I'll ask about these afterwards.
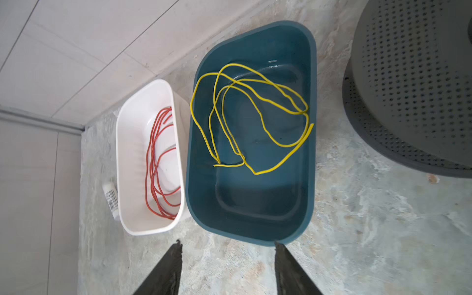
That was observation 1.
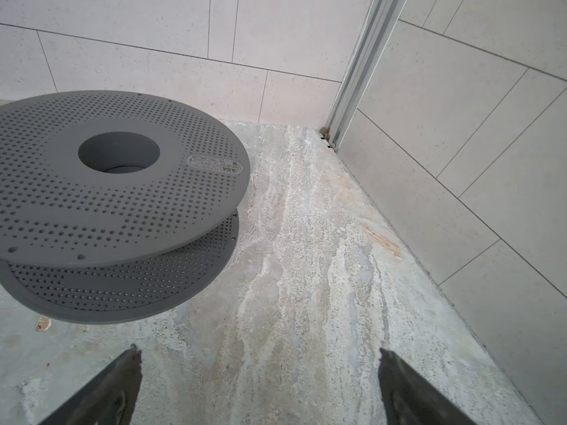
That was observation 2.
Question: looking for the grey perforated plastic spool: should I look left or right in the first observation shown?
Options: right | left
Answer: right

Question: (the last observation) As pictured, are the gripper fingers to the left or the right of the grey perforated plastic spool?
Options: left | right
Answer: right

